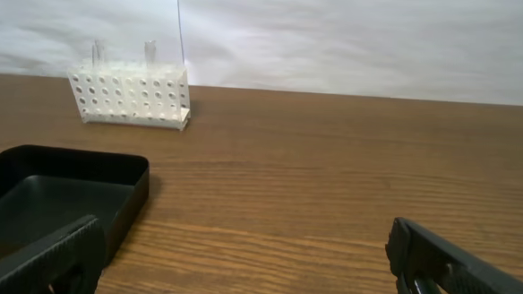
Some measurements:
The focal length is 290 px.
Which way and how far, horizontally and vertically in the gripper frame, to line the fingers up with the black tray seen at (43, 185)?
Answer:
left by 9.9 inches; down by 5.5 inches
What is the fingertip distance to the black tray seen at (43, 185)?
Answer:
14.1 inches
